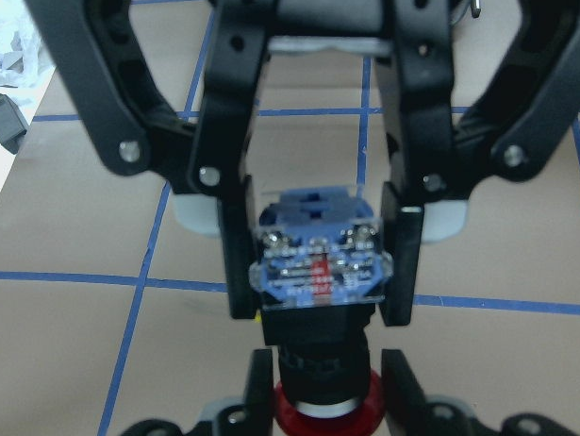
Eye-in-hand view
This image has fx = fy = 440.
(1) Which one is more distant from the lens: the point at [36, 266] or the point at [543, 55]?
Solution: the point at [36, 266]
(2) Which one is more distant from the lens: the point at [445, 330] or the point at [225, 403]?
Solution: the point at [445, 330]
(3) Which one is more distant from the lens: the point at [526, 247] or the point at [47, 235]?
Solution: the point at [47, 235]
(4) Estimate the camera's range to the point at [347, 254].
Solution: roughly 119 millimeters
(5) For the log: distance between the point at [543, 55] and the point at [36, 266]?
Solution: roughly 567 millimeters
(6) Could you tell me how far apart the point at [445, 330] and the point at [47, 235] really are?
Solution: roughly 473 millimeters
